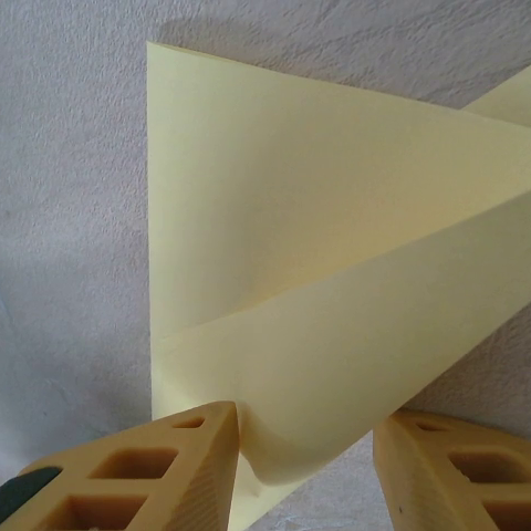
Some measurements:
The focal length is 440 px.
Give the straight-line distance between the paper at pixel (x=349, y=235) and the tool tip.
about 45 mm
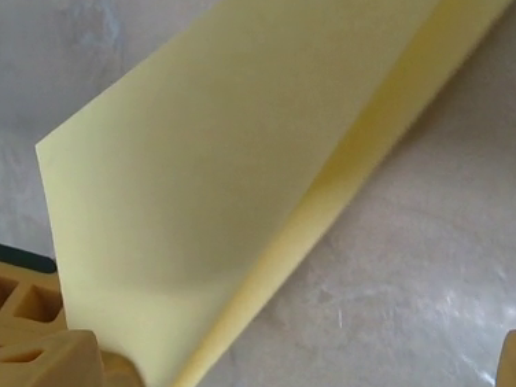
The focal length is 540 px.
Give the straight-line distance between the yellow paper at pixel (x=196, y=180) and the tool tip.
about 35 mm
